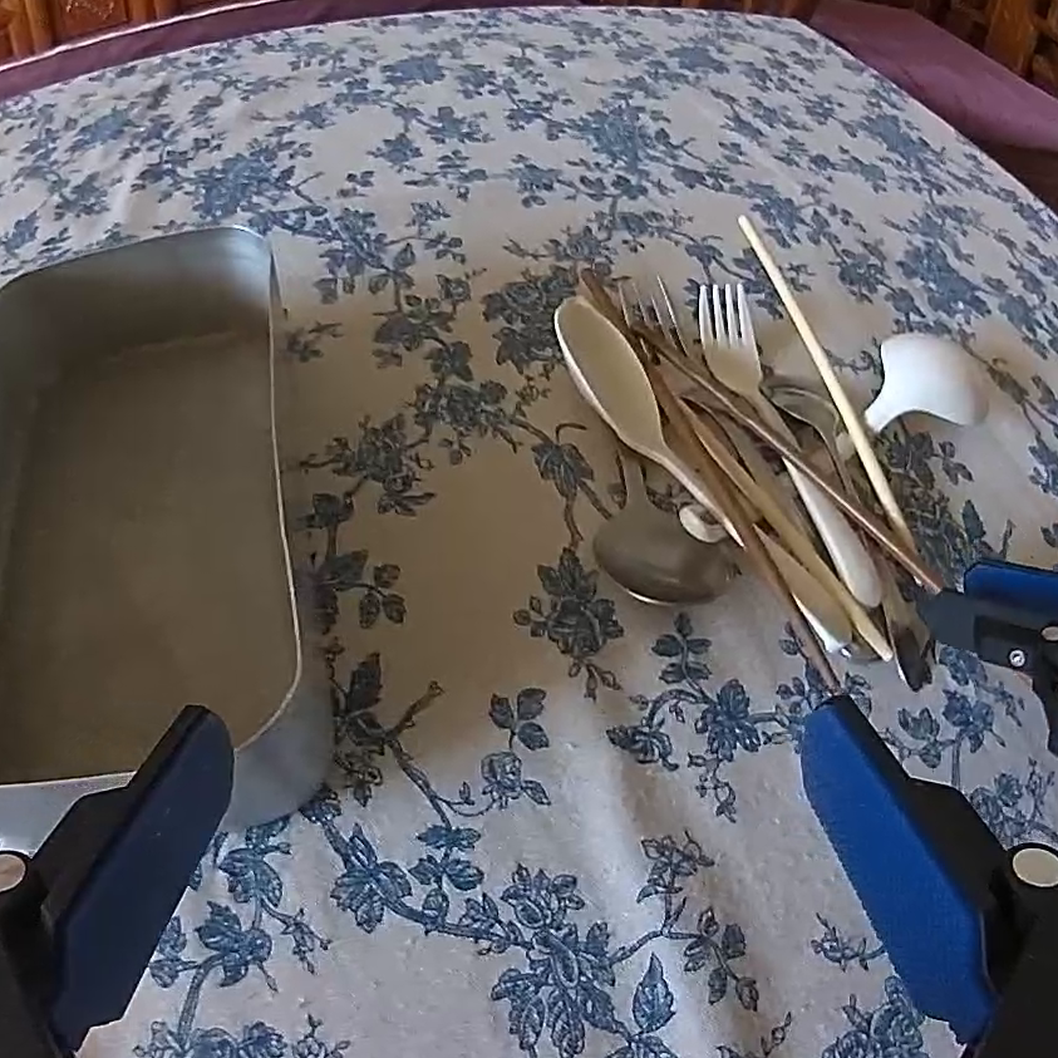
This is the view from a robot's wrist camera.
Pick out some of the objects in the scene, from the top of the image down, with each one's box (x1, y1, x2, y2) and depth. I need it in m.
metal fork: [619, 277, 703, 364], 0.335 m
metal fork: [698, 284, 897, 659], 0.331 m
wooden chopstick: [649, 368, 841, 694], 0.272 m
metal spoon: [591, 484, 737, 607], 0.253 m

